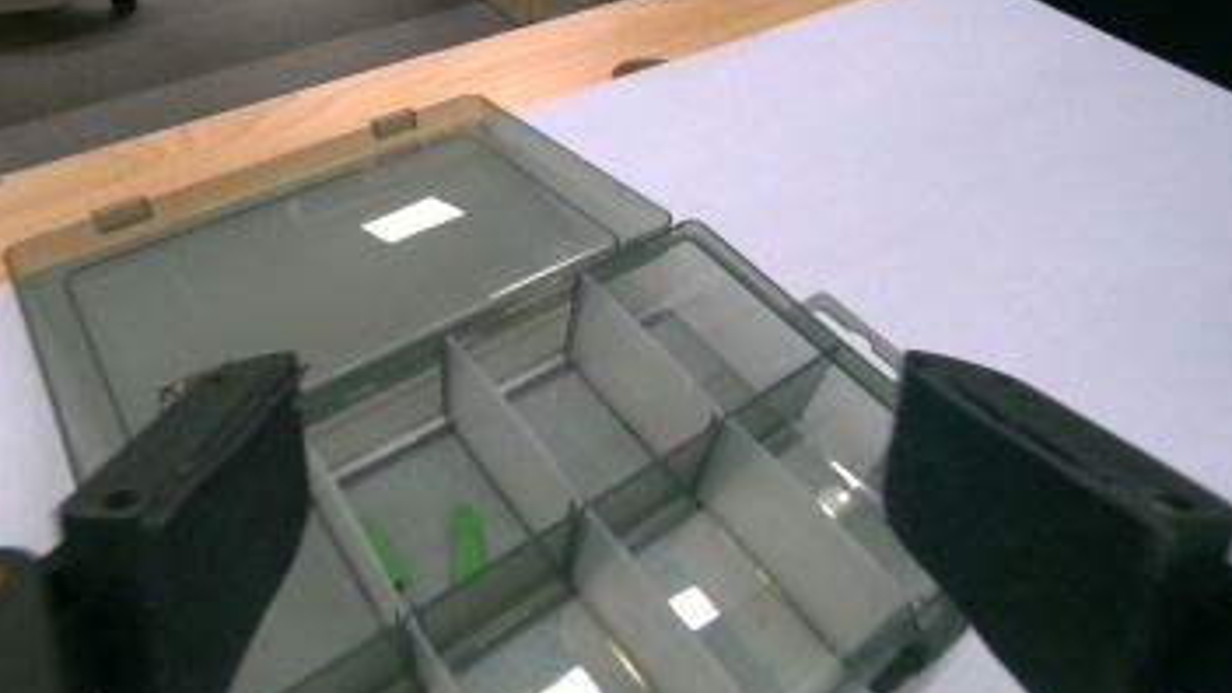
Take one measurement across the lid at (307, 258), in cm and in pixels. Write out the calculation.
Actual size ≈ 20.0 cm
Edges: (44, 362), (575, 154)
Apparent size = √((575 - 44)² + (362 - 154)²) = 570 px
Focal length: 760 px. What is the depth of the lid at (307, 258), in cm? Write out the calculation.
Distance = focal length · actual size / apparent size = 760 · 20.0 / 570 = 26.7 cm
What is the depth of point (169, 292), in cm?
26.4
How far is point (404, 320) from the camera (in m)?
0.26
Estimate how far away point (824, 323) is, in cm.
23.8
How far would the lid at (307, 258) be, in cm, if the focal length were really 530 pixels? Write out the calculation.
Distance = focal length · actual size / apparent size = 530 · 20.0 / 570 = 18.6 cm
